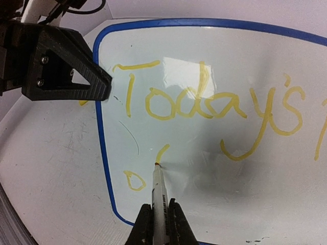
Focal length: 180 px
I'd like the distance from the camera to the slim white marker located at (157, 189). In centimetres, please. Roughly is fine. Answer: 10 cm
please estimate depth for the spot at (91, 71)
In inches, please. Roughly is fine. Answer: 5 in
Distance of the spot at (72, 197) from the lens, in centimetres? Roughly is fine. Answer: 25 cm
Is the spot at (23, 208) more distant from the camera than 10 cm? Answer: yes
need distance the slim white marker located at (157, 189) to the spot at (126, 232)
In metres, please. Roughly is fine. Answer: 0.16 m
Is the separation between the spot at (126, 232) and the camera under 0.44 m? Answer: yes
